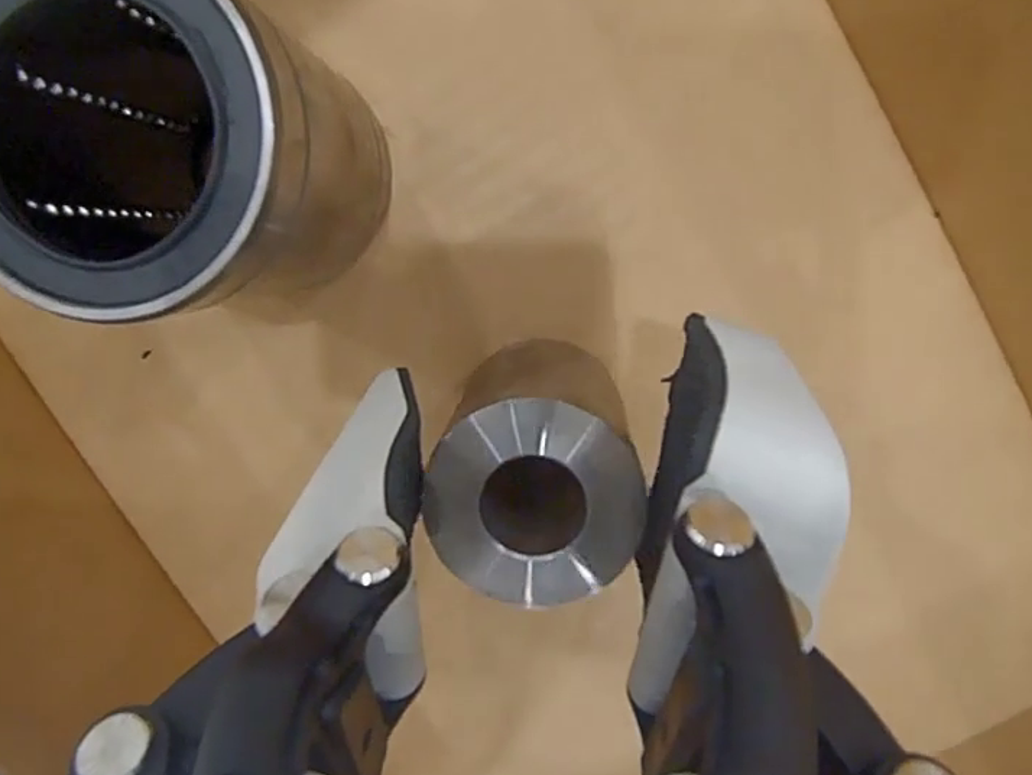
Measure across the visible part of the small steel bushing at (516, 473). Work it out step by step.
Actual span ≈ 3.3 cm
Edge pixels: (428, 473), (642, 473)
Span in the image = 642 - 428 = 214 px
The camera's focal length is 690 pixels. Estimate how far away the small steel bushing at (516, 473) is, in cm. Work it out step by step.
Distance from the camera = focal length · actual span / span in the image = 690 · 3.3 / 214 = 10.6 cm
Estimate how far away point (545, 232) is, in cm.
14.6
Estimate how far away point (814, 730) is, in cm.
6.6
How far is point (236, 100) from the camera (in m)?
0.08
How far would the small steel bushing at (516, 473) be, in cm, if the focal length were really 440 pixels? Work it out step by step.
Distance from the camera = focal length · actual span / span in the image = 440 · 3.3 / 214 = 6.8 cm
